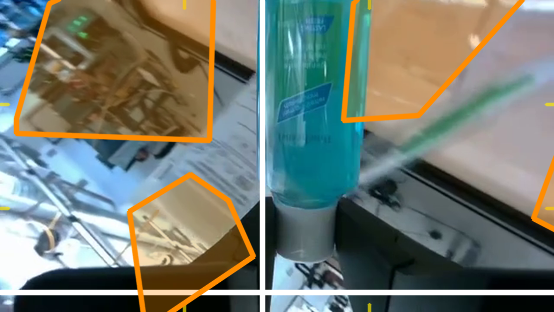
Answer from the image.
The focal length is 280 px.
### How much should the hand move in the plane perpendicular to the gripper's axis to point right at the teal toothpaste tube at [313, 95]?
0 mm right and 44 mm up in the end effector's frame.

